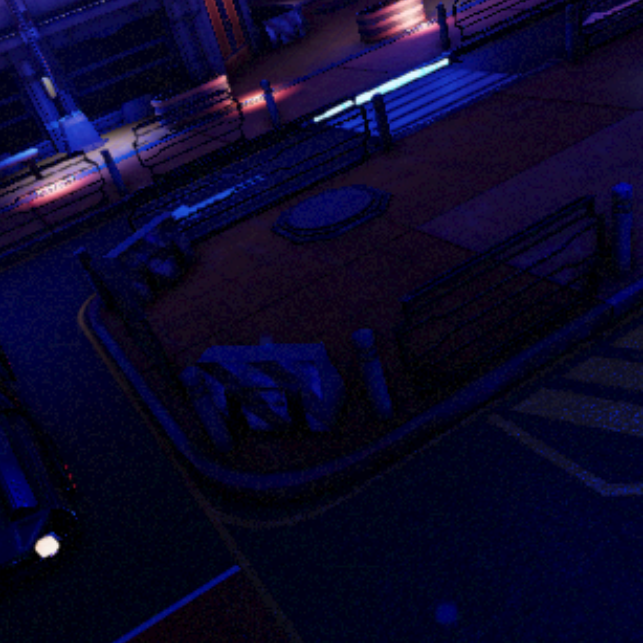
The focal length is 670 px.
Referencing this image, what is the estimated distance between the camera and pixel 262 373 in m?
7.36

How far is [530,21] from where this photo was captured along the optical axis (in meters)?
21.1

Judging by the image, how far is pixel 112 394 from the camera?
32.0 ft

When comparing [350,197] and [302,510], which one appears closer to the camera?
[302,510]

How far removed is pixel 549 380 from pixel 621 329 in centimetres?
116

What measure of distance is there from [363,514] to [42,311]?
9.07 metres

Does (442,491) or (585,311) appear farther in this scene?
(585,311)

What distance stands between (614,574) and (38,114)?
74.1 ft

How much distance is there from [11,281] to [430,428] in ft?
37.1

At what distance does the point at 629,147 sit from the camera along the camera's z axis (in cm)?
1149

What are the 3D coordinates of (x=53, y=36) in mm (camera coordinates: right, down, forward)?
(-7977, -8143, 22595)

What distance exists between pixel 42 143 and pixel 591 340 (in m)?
20.4

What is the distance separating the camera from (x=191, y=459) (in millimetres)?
7573

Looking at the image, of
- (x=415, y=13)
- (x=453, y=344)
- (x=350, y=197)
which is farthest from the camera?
(x=415, y=13)

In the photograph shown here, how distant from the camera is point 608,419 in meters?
6.55

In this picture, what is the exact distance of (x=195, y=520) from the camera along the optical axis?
6950 millimetres

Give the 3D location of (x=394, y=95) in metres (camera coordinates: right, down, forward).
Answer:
(1.94, -5.55, 18.80)

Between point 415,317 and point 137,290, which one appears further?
point 137,290

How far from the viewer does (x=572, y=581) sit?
5072mm

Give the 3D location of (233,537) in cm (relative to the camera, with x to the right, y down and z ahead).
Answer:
(-90, 223, 658)

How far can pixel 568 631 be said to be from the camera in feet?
15.4

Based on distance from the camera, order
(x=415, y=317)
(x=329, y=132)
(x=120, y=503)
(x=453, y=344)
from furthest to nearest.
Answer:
(x=329, y=132) → (x=415, y=317) → (x=453, y=344) → (x=120, y=503)

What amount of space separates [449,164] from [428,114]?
4.02 m
